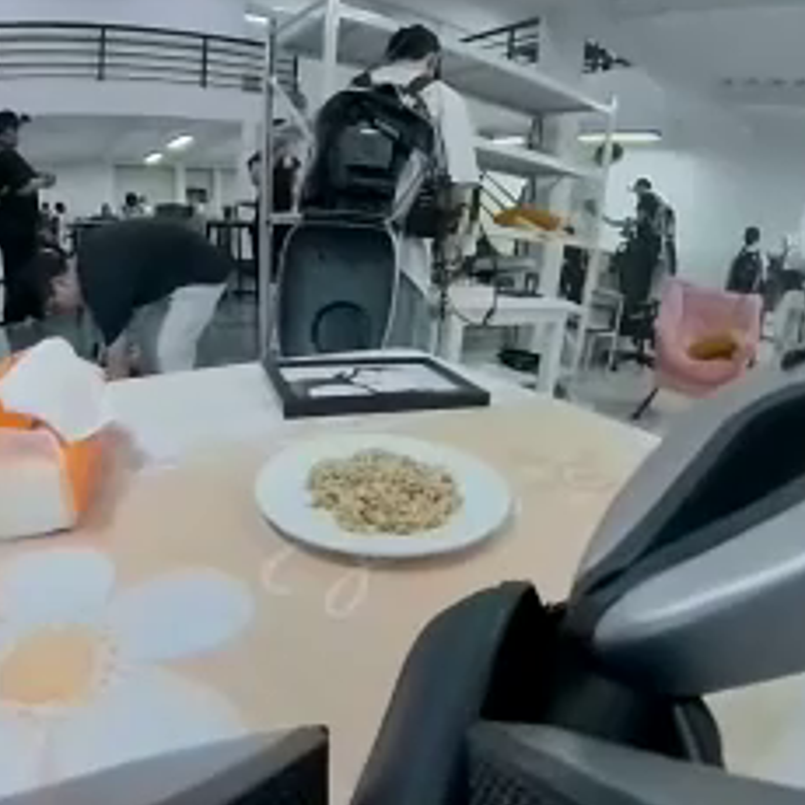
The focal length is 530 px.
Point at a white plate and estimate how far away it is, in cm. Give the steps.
Pixel: (281, 491)
Edges: (256, 487), (507, 505)
Span in the image = √((507 − 256)² + (505 − 487)²) = 252 px
Physical span ≈ 14.9 cm
Distance = focal length × physical span ÷ span in the image = 530 × 14.9 ÷ 252 = 31.3 cm
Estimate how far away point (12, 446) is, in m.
0.238
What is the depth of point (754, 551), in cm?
8.6
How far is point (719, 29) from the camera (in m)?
2.696
